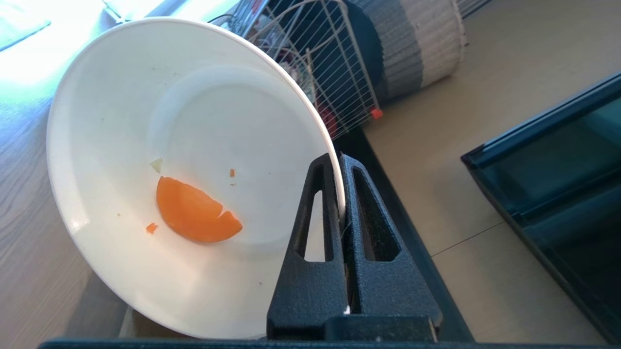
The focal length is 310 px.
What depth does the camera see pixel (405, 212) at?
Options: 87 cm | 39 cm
87 cm
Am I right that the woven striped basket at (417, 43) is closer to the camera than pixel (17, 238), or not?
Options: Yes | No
No
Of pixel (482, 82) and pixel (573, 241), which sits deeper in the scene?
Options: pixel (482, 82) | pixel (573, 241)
pixel (482, 82)
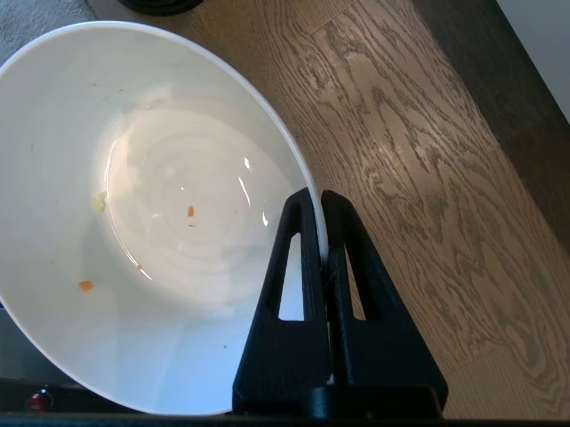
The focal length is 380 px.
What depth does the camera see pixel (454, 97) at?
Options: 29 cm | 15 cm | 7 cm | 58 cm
58 cm
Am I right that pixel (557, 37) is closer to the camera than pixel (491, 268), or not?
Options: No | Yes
Yes
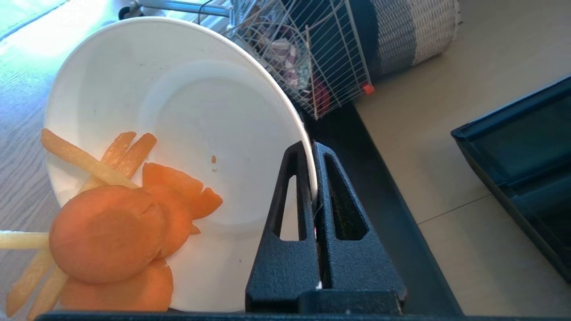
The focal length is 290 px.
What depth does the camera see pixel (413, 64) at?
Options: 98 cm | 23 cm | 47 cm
98 cm
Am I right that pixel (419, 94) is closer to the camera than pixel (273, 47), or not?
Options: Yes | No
No
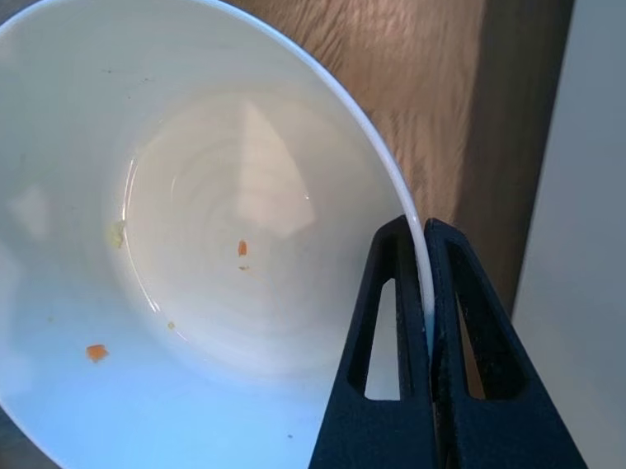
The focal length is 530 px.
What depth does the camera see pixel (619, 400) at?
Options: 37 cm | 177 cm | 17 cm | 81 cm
37 cm
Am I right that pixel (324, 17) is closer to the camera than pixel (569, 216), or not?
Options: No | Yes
No
